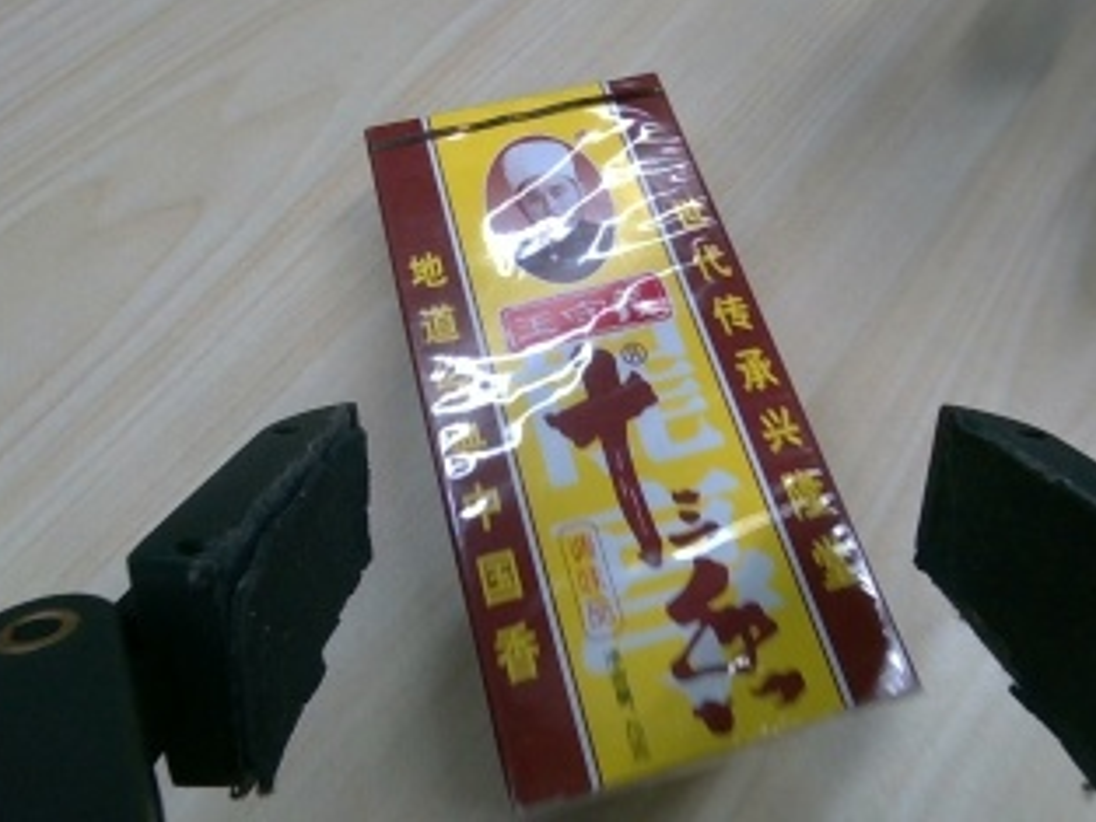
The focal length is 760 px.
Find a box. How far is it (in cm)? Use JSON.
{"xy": [684, 624], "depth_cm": 10.9}
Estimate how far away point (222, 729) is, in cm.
6.6
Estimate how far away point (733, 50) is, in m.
0.18
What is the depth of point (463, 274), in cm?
13.3
